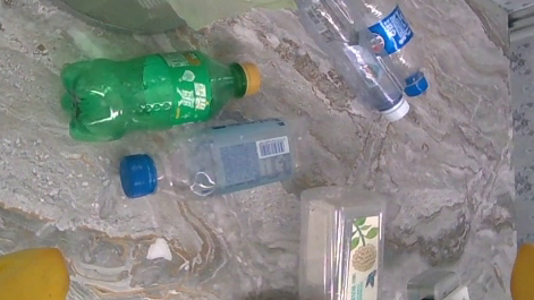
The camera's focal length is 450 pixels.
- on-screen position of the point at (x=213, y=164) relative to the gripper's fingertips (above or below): above
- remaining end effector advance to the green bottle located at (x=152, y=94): 22.8 cm
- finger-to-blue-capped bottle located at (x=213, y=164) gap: 26.1 cm
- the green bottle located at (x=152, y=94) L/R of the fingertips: left
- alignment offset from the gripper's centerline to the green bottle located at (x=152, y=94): left 9.8 cm; down 6.2 cm
